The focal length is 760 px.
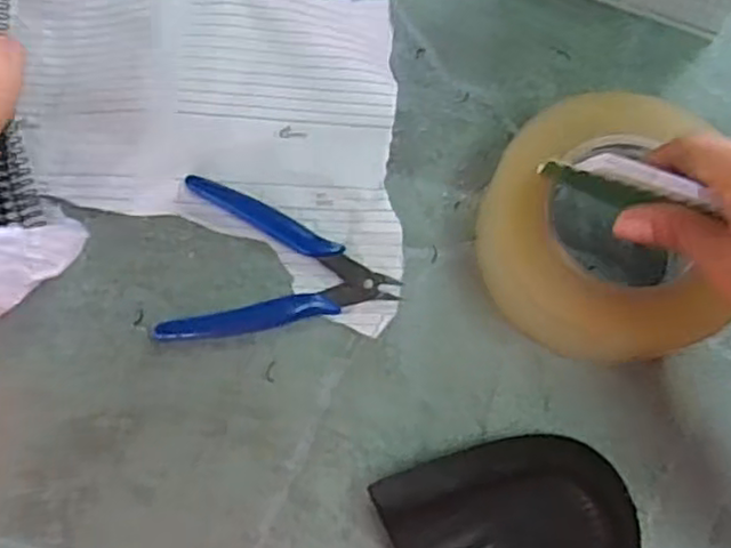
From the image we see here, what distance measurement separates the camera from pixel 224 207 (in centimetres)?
40.7

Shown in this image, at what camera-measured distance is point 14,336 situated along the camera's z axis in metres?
0.383

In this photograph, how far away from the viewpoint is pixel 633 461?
381 millimetres

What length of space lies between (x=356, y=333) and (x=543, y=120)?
0.469ft

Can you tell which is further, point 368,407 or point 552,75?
point 552,75

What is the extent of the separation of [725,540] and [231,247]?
0.282m

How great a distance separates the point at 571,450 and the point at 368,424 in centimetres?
9.9

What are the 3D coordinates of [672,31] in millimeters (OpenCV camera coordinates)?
(186, -148, 449)

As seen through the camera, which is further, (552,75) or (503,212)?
(552,75)

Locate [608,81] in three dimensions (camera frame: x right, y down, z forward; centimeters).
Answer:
(14.3, -11.4, 43.8)

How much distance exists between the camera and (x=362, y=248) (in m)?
0.401

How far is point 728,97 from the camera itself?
0.439 meters

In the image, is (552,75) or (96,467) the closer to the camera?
(96,467)

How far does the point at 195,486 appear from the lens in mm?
371

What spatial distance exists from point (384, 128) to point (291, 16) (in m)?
0.079

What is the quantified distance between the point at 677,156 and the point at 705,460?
17.1 centimetres

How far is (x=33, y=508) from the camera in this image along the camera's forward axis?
1.191 ft

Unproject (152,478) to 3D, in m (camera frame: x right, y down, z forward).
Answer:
(-0.101, 0.096, 0.371)

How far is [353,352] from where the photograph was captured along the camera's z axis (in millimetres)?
390

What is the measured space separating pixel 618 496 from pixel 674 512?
0.119 feet

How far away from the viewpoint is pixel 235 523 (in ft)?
1.212
